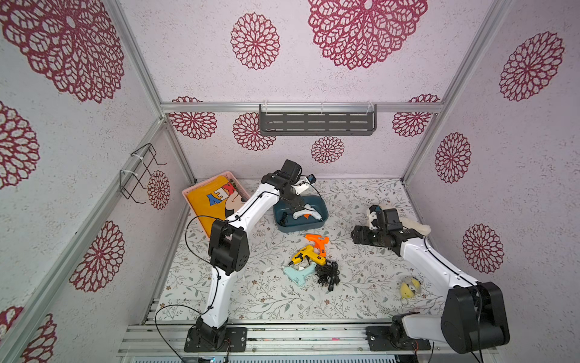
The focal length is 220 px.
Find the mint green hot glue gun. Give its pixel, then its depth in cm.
(298, 276), 87.8 cm
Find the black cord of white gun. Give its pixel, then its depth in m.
(282, 223), 1.026 m
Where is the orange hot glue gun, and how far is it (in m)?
(320, 241), 0.979 m
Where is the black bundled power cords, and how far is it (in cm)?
(328, 274), 87.4 cm
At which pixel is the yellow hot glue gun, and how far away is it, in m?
(307, 252), 0.940 m
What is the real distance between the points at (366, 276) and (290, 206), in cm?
41.7
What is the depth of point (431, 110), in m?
0.956
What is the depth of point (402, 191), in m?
1.194
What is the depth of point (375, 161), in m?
1.209
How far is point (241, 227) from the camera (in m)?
0.561
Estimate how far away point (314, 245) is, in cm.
97.7
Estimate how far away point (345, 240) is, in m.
1.008
